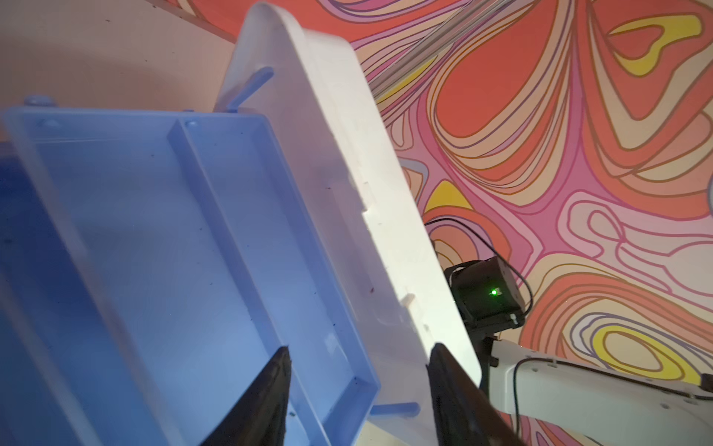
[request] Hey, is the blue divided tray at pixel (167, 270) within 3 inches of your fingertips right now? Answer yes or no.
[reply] No.
